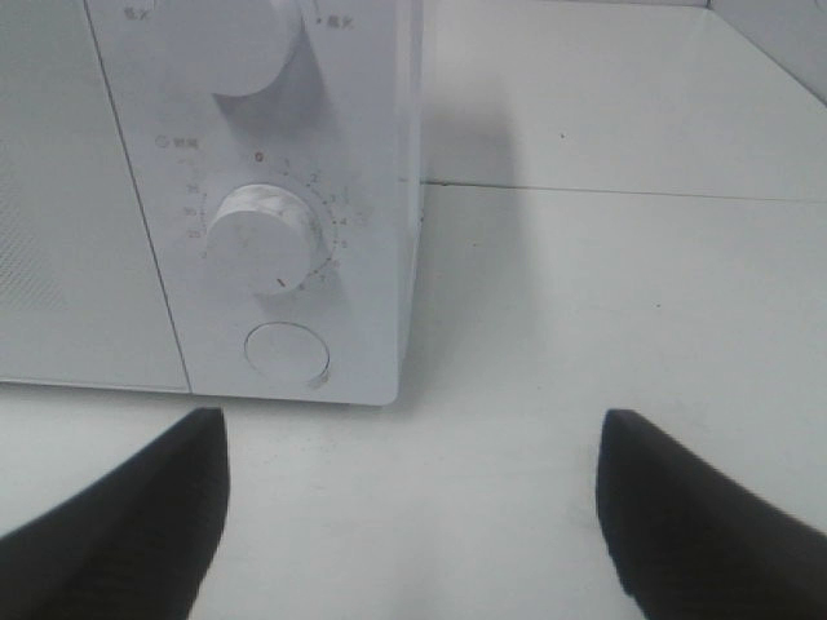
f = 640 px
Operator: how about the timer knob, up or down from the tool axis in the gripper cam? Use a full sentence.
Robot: Seen from the hand camera, aiming at the timer knob calls for a shift up.
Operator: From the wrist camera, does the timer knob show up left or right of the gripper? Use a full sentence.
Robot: Horizontally, the timer knob is offset from the gripper to the left.
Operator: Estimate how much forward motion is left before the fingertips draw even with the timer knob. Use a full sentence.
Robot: In the pointing direction, the distance still to close between the jaws and the timer knob is 110 mm.
